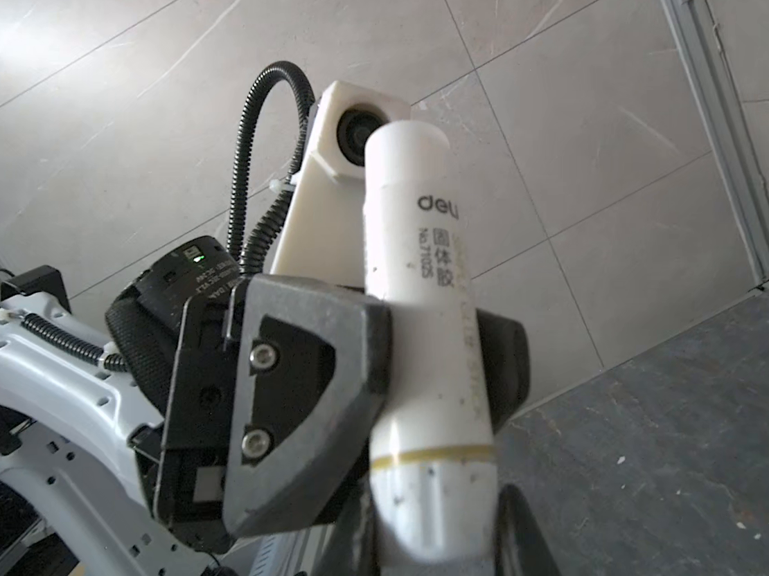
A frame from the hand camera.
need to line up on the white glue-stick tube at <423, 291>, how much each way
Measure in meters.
Left by 0.002 m / up by 0.036 m
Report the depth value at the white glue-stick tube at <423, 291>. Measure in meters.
~0.096 m
